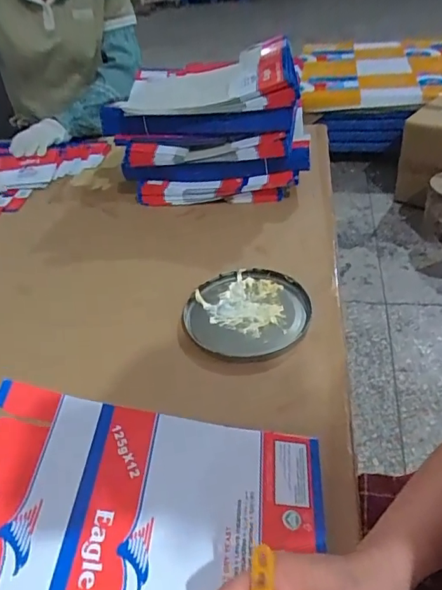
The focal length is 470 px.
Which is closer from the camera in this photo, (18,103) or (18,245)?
(18,245)

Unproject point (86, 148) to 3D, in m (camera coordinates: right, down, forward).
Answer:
(-0.296, -0.322, 1.033)

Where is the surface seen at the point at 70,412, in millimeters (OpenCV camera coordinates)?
(-133, 103, 414)

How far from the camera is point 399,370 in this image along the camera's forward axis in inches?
57.18

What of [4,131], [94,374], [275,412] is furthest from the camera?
[4,131]

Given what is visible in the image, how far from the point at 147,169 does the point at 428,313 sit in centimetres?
117.9

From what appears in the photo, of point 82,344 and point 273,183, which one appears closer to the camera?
point 273,183

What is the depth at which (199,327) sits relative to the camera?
0.631m

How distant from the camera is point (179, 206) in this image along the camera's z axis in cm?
88.1

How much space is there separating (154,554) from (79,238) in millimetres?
607

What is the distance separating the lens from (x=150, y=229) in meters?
0.883

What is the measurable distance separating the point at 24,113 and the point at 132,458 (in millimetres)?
994

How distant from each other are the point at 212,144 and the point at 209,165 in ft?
0.119

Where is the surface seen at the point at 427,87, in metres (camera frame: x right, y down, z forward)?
(1.009, -1.012, 2.290)

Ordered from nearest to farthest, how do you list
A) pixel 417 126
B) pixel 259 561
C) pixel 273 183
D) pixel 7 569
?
pixel 259 561, pixel 7 569, pixel 273 183, pixel 417 126

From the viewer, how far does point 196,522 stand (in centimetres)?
38.1

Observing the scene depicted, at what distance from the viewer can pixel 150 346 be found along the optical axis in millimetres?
964

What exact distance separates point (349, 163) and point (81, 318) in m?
2.027

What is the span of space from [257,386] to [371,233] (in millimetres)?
1656

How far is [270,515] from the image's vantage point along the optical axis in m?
0.390

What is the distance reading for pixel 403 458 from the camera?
1.225 meters

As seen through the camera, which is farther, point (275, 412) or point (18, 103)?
point (18, 103)

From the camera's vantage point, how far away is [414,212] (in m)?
1.992
